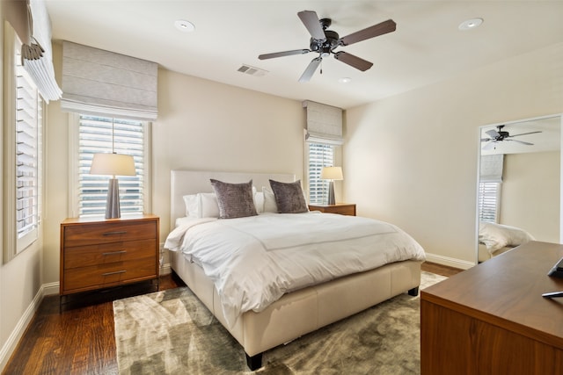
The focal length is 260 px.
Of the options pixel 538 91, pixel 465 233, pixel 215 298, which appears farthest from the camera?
pixel 465 233

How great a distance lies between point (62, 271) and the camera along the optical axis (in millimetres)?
2408

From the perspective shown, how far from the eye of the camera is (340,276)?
199 cm

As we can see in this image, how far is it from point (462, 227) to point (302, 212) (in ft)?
7.39

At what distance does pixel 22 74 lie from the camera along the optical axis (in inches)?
79.9

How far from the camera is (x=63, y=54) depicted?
2771 millimetres

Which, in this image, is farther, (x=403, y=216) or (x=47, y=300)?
(x=403, y=216)

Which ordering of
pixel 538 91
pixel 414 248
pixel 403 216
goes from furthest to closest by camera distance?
pixel 403 216 → pixel 538 91 → pixel 414 248

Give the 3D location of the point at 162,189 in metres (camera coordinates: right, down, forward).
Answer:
(-1.57, 0.02, 3.45)

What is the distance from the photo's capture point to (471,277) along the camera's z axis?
116cm

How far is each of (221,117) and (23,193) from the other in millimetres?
2454

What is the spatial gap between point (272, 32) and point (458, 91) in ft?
9.16

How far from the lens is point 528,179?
304cm

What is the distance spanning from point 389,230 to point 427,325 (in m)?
1.64

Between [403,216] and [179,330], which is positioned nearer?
[179,330]

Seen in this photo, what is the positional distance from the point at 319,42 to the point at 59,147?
295cm

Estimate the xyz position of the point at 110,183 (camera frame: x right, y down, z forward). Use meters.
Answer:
(-1.84, -0.05, 2.81)

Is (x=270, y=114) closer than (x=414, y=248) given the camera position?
No

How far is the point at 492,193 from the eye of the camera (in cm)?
332

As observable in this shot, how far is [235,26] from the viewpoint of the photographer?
2537 mm

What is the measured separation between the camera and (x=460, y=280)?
1127 millimetres

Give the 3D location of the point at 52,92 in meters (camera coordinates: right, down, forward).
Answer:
(-2.12, -0.88, 2.42)

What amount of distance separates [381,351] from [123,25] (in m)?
3.56
